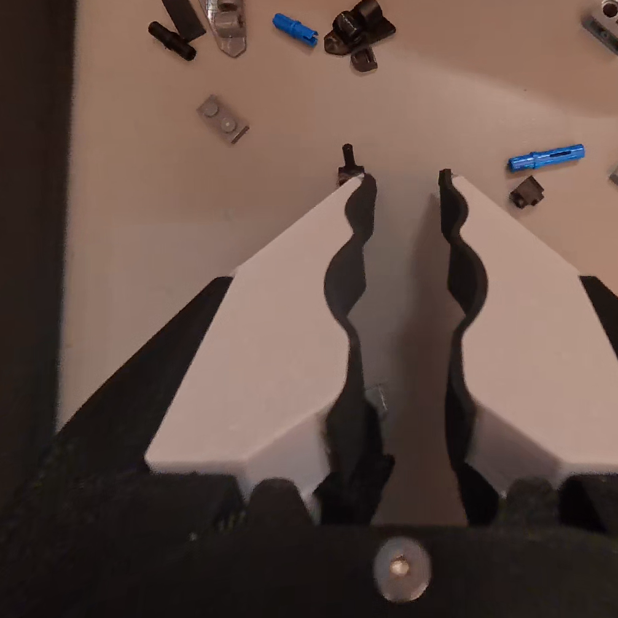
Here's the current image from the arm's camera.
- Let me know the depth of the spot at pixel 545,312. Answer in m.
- 0.081 meters
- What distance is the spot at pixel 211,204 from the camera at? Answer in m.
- 0.170 meters
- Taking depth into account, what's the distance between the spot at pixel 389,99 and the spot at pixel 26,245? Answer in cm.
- 12.1 centimeters
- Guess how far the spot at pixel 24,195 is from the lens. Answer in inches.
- 6.6 inches
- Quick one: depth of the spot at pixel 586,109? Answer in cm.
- 14.0 centimeters
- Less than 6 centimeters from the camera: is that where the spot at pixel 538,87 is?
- No
